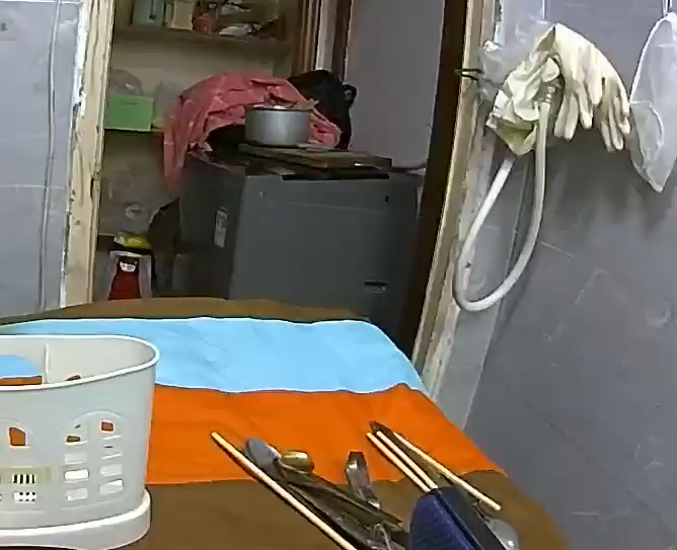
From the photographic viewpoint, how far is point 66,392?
312mm

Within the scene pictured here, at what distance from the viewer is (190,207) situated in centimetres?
175.4

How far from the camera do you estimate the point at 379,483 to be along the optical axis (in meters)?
0.500

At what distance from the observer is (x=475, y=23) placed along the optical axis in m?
1.142

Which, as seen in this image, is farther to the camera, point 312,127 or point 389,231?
point 312,127

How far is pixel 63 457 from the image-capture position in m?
0.322

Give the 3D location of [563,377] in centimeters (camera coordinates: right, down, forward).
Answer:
(42.4, 17.5, 109.1)

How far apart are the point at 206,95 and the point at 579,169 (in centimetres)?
132.7

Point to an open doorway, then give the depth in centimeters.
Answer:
(283,15), 226.4 centimeters

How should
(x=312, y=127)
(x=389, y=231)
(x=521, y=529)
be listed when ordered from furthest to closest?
1. (x=312, y=127)
2. (x=389, y=231)
3. (x=521, y=529)

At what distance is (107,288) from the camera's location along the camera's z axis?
2025 millimetres

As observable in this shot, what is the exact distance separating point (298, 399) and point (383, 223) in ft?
3.371

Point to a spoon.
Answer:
(506, 535)

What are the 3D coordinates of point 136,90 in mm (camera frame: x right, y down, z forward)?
(-711, -689, 2142)

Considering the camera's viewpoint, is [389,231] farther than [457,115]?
Yes

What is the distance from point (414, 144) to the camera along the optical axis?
67.21 inches

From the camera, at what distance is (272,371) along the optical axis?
0.659 m

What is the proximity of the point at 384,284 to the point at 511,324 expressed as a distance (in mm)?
475

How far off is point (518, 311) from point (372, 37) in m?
1.114

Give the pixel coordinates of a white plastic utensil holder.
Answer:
(6, 444)
